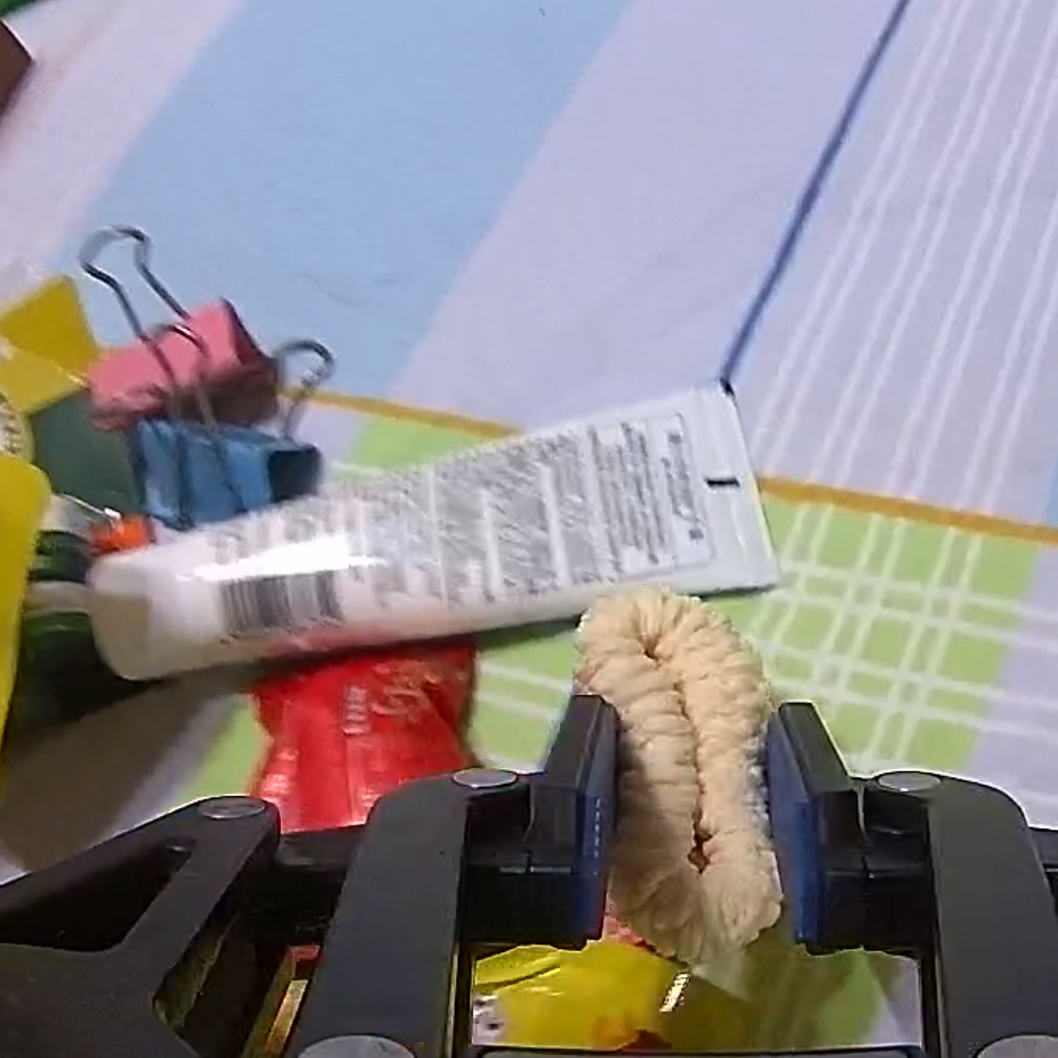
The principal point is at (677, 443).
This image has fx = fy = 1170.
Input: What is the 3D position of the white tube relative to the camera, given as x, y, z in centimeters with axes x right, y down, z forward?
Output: (-3.2, 1.6, 22.4)
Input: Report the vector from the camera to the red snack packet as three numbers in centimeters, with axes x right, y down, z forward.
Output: (-5.7, 4.8, 19.3)
